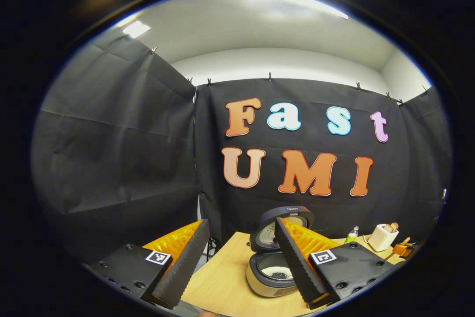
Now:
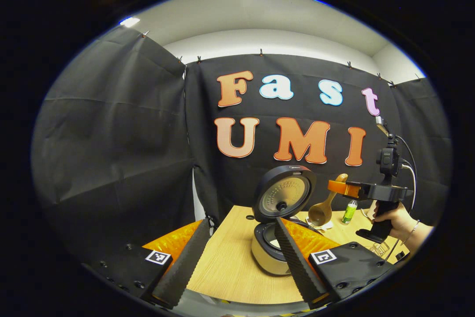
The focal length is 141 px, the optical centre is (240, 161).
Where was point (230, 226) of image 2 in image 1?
[230, 250]
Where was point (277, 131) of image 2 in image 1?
[282, 164]
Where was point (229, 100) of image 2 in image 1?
[237, 129]
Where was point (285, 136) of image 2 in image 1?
[290, 169]
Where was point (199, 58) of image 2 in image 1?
[209, 81]
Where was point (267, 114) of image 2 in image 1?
[273, 145]
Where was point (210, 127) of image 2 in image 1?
[217, 155]
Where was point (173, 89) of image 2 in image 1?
[183, 113]
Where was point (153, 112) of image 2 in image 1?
[162, 138]
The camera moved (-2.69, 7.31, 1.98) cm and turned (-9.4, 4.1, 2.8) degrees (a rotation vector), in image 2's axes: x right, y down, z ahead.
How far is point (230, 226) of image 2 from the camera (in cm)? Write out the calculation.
In image 1: (230, 250)
Lens distortion: too large to triangulate
Depth by eye ~ 70.6 cm
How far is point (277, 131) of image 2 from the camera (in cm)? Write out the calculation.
In image 1: (282, 164)
Lens distortion: too large to triangulate
Depth by eye ~ 84.2 cm
